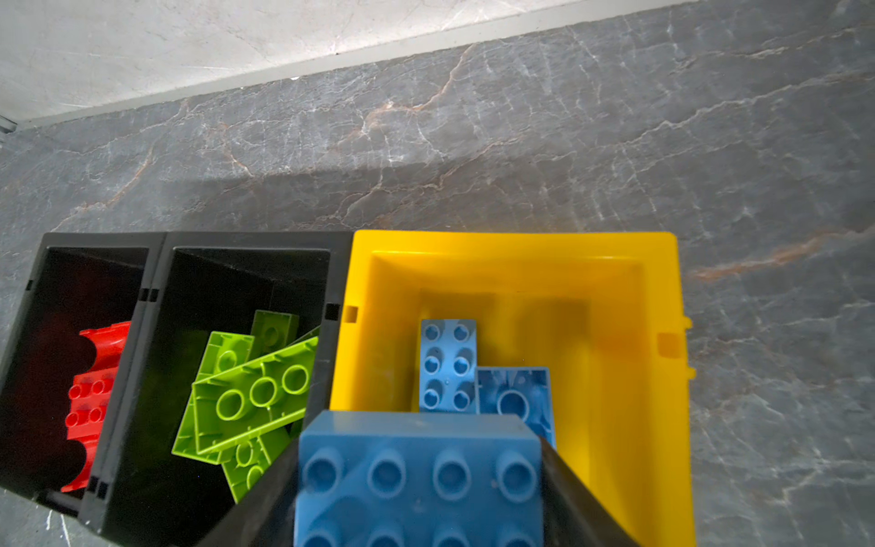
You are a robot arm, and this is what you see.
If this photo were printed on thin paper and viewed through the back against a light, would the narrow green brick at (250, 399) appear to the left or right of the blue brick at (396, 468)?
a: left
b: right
b
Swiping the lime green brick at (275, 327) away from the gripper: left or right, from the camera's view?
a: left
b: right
a
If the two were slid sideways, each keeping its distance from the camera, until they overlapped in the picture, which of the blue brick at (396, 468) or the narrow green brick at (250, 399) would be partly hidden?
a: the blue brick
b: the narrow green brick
b
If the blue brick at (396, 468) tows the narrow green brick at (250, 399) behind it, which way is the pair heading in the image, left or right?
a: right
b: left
a
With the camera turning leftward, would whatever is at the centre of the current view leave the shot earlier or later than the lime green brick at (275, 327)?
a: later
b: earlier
b
